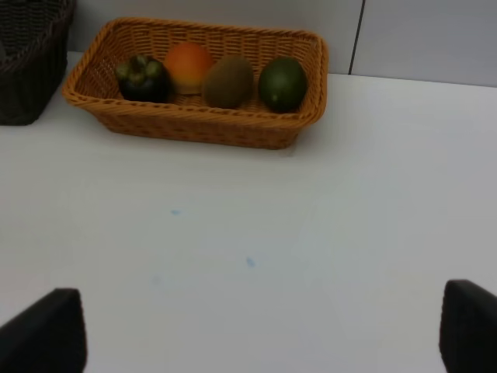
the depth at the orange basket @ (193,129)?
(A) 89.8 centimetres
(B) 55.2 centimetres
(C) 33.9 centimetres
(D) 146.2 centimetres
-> B
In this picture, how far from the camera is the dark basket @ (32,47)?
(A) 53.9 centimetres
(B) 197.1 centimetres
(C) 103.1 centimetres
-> A
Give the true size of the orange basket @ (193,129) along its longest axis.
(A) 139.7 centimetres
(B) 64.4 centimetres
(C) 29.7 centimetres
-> C
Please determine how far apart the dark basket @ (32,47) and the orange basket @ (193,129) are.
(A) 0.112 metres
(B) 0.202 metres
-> B
